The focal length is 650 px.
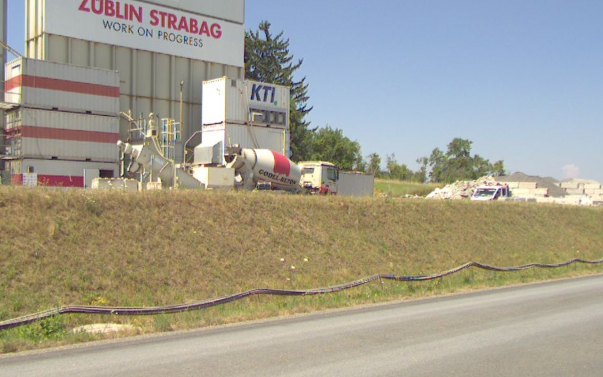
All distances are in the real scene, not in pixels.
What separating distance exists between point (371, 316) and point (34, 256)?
6491 mm

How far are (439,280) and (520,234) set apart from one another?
12.8 meters

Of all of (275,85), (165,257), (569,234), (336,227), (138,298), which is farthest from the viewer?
(275,85)

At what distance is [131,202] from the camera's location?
1553 cm

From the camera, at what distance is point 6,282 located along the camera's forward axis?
10.8 meters

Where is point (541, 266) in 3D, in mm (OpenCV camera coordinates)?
(8206, 2629, 24282)

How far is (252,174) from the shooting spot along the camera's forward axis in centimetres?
3943

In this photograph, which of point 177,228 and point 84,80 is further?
point 84,80

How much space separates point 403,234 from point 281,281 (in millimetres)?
8028

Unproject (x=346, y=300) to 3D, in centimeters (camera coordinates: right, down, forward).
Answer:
(83, 208, 1280)

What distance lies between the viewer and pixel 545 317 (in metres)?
10.8

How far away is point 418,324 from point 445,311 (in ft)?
5.00

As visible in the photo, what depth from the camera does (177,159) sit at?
131 feet

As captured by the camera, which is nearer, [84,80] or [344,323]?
[344,323]

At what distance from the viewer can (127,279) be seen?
1268 cm

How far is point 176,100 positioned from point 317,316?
36252mm

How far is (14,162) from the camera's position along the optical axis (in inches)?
1310

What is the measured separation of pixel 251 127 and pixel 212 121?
2707 millimetres

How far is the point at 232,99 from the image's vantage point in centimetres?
4301

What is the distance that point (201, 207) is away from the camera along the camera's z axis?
1702 cm

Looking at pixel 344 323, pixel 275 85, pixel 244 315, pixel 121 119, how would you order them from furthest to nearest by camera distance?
1. pixel 275 85
2. pixel 121 119
3. pixel 244 315
4. pixel 344 323

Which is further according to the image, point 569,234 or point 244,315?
point 569,234

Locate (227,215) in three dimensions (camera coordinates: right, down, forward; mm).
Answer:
(-1998, 671, 17317)
